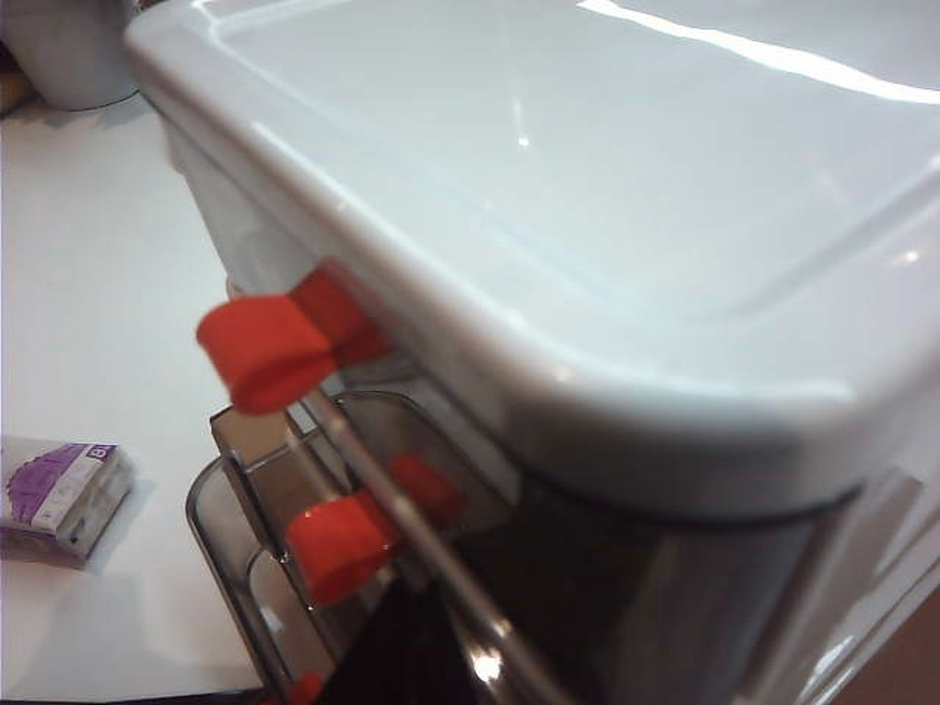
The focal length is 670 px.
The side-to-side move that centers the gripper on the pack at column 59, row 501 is 0.19 meters left.
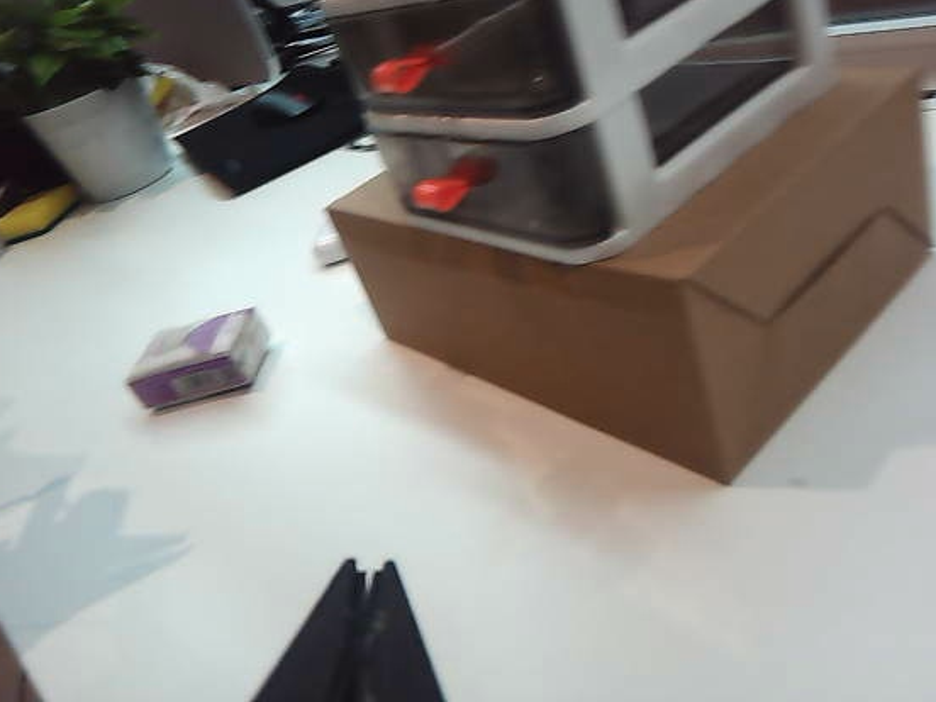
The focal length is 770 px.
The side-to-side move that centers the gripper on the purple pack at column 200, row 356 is 0.14 meters left.
